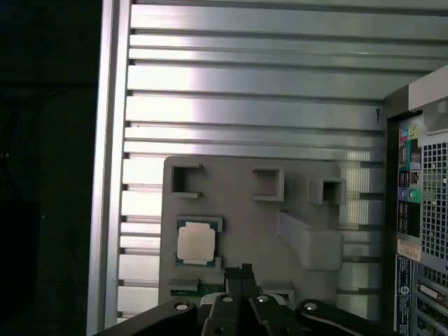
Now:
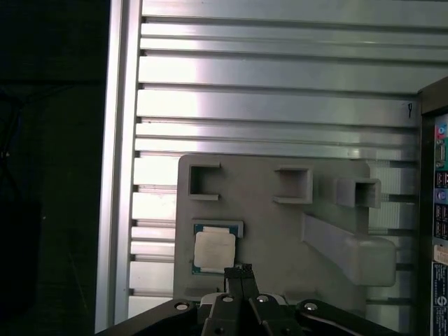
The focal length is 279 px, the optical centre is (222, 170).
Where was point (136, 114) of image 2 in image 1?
[125, 118]
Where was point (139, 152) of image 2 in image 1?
[128, 154]
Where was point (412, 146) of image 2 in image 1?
[380, 148]
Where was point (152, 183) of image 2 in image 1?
[140, 182]
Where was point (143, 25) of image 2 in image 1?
[132, 36]
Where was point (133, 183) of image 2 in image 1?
[122, 182]
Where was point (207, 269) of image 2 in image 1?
[189, 261]
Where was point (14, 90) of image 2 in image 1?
[13, 92]
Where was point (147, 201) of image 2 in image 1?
[135, 198]
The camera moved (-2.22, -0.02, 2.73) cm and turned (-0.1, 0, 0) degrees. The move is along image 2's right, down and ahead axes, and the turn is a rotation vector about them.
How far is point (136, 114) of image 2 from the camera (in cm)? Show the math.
Same point in image 1: (125, 118)
Lens distortion: small
With the camera's turn undone = (125, 118) rotated by (0.1, 0, 0) degrees = (125, 117)
Shift in x = 125 − 136 = -11 px
Pixels from centre = 125 − 222 = -97 px
Depth = (focal length × move right − pixels from centre × move ahead) / shift = (279 × (-2.22) − (-97) × 2.73) / (-11) = (-619.38 − (-264.81)) / (-11) = -354.57 / (-11) = 32.2 cm
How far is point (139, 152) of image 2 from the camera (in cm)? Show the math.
Same point in image 1: (128, 154)
Lens distortion: small
With the camera's turn undone = (128, 154) rotated by (0.1, 0, 0) degrees = (128, 154)
Shift in x = 128 − 139 = -11 px
Pixels from centre = 128 − 222 = -94 px
Depth = (focal length × move right − pixels from centre × move ahead) / shift = (279 × (-2.22) − (-94) × 2.73) / (-11) = (-619.38 − (-256.62)) / (-11) = -362.76 / (-11) = 33.0 cm
